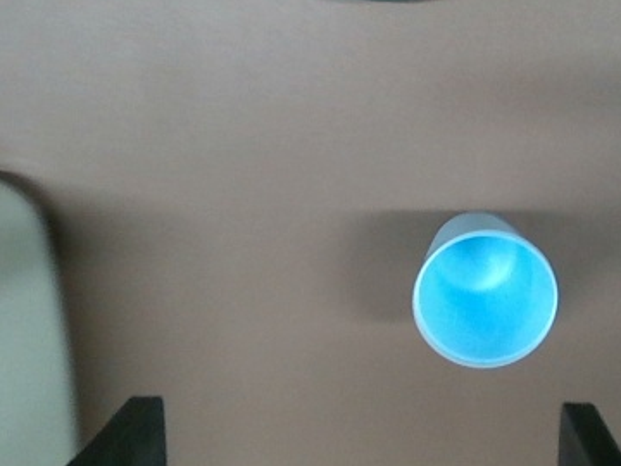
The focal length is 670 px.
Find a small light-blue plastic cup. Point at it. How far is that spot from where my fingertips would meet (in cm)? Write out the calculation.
Where the fingertips would meet: at (363, 438), depth ≈ 16.4 cm
Small light-blue plastic cup: at (485, 289), depth ≈ 44.2 cm
Ahead = object depth − fingertip depth = 44.2 − 16.4 = 27.8 cm
Right of the fingertips ≈ 6.3 cm
Down from the fingertips ≈ 0.6 cm
Straight-line distance = √(ahead² + right² + down²) = √(27.8² + 6.3² + 0.6²) = 28.5 cm
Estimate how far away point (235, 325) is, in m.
0.46
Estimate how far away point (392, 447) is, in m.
0.47
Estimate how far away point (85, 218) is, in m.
0.44
